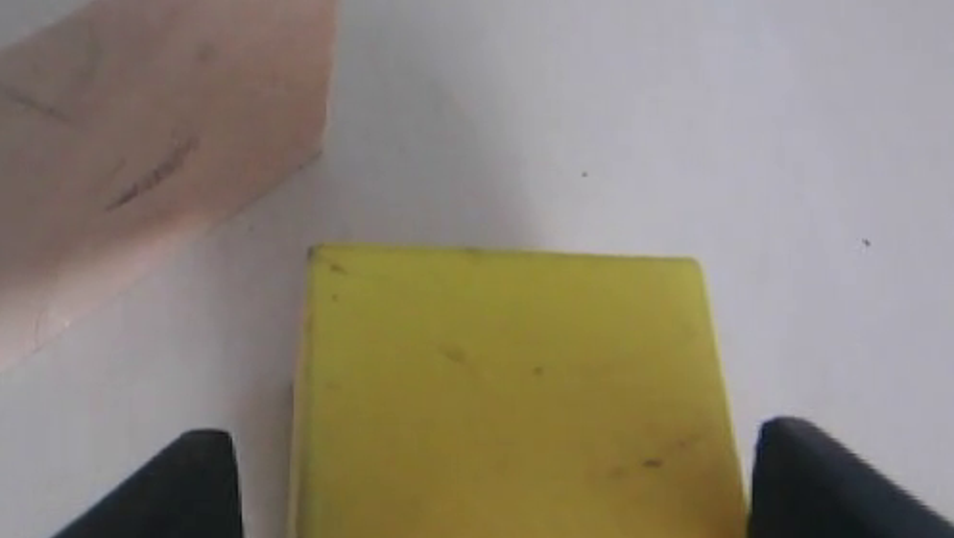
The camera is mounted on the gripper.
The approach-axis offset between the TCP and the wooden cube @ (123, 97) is 3.8 cm.
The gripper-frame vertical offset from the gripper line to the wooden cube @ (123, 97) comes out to 4.3 cm up.
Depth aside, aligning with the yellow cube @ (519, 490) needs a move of 0.3 cm to the right and 0.3 cm up.
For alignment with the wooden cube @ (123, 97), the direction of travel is left.
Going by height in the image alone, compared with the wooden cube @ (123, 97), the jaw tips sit lower.
